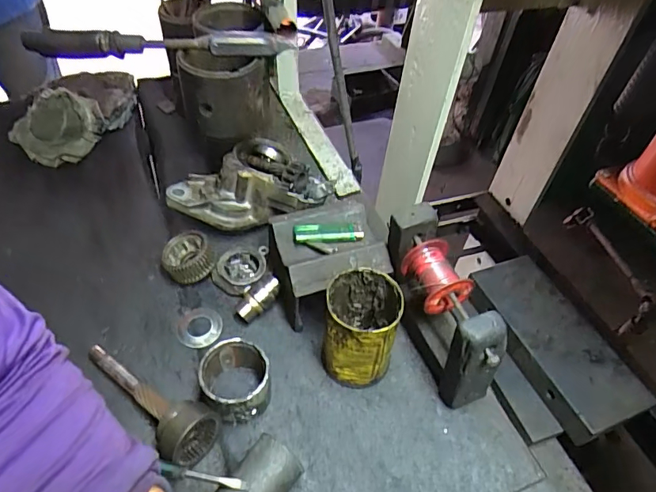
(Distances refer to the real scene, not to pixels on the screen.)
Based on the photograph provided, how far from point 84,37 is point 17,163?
1.198 ft

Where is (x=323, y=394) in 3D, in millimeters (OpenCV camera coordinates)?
(-5, 158, 498)

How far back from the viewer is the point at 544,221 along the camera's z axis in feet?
6.089

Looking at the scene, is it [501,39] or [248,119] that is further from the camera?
[501,39]

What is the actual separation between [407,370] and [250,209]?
11.05 inches

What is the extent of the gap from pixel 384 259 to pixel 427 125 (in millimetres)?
315

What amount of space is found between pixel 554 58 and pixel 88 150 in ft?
2.711

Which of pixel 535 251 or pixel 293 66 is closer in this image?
pixel 293 66

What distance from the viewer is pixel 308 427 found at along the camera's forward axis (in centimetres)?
47.4

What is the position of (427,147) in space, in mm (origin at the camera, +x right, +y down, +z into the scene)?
(163, -161, 766)

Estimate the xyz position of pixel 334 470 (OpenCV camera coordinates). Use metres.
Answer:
(0.006, 0.215, 0.449)

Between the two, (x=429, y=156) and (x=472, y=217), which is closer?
(x=429, y=156)

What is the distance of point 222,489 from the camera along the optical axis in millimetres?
391

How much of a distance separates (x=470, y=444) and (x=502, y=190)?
0.706 metres

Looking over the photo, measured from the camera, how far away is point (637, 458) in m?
1.189

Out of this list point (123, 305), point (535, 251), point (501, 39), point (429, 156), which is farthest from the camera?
point (501, 39)

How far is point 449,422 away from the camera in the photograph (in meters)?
0.485

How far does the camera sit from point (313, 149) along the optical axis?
0.732 m

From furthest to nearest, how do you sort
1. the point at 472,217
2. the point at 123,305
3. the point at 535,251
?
the point at 472,217 → the point at 535,251 → the point at 123,305

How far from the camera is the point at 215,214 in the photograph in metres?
0.605

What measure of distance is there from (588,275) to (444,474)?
1.790 meters

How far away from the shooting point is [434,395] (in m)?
0.504

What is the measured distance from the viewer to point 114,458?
28.3cm
